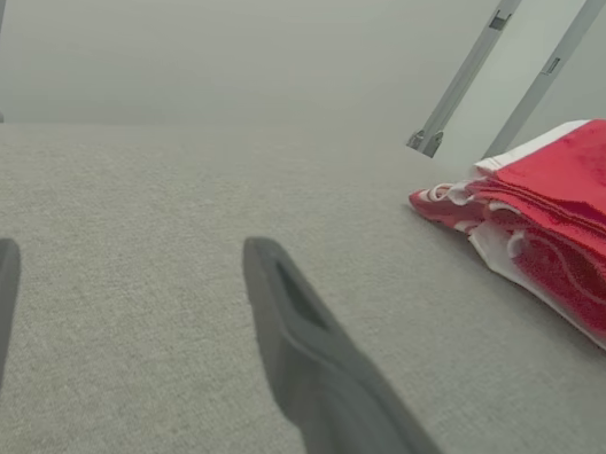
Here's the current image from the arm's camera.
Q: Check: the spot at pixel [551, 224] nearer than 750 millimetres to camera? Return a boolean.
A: True
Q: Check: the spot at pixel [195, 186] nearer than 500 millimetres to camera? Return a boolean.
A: True
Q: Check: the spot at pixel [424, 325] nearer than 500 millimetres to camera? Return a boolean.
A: True
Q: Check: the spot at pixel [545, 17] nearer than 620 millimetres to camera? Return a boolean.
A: False
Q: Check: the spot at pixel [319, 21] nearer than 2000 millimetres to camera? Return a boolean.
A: True
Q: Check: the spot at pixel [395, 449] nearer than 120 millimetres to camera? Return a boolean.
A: True
